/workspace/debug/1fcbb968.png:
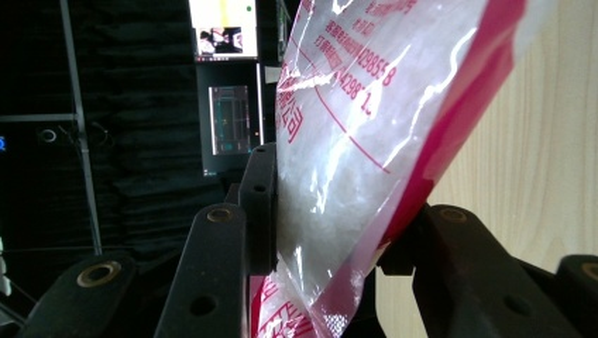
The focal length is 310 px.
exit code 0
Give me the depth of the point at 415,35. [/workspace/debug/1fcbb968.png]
The point at 415,35 is at a depth of 0.06 m.
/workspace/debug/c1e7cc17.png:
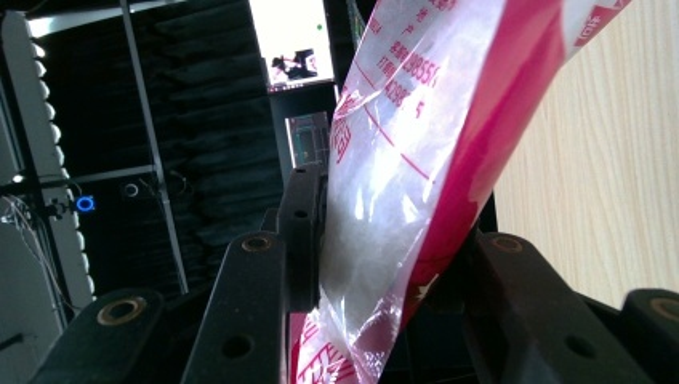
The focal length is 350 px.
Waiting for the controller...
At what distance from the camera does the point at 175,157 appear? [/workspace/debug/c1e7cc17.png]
The point at 175,157 appears at a camera distance of 3.39 m.
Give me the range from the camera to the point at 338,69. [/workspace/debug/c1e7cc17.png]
The camera depth at the point at 338,69 is 2.12 m.
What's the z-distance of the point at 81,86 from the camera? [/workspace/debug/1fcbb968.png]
The depth of the point at 81,86 is 3.05 m.
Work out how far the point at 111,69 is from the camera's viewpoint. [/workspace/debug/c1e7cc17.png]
From where the picture was taken, the point at 111,69 is about 3.28 m away.
